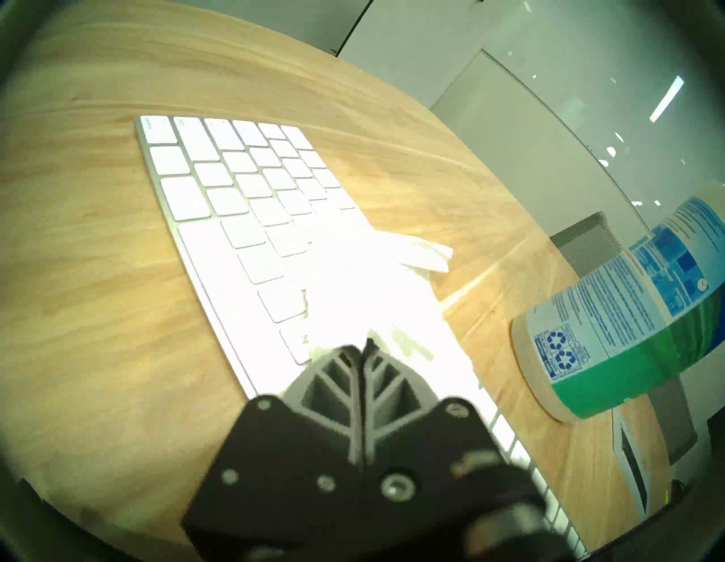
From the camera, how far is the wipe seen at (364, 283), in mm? Close to 147 mm.
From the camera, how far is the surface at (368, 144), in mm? Close to 296 mm.
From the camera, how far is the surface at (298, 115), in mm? Close to 239 mm.
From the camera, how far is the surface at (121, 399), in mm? Close to 68 mm.
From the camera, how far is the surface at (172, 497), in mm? Close to 61 mm.
